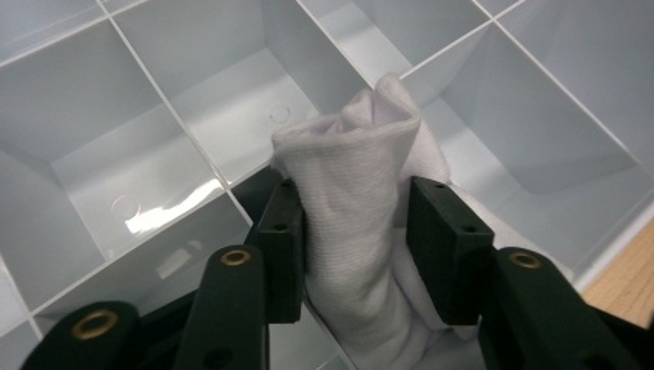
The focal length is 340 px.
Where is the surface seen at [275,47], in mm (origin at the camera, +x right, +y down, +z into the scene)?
(-42, -112, 269)

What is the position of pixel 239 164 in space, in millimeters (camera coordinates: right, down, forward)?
(-64, -16, 246)

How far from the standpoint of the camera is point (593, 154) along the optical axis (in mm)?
228

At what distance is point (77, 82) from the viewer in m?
0.20

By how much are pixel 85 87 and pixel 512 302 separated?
0.824 ft

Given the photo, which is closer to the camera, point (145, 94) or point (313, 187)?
point (313, 187)

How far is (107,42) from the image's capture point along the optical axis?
0.20m

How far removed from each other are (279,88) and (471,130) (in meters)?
0.17

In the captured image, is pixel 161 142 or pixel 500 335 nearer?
pixel 500 335

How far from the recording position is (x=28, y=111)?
0.20m

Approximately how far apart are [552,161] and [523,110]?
0.05 metres

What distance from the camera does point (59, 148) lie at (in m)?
0.23

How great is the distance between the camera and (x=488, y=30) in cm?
23.7

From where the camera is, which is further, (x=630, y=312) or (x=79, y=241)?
(x=630, y=312)

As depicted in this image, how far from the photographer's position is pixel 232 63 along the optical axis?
0.27 metres

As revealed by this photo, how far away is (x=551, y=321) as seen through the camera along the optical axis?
2.12 inches

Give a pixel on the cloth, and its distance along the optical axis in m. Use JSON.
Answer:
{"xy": [355, 168], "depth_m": 0.091}

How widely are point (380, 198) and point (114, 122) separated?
0.763 feet
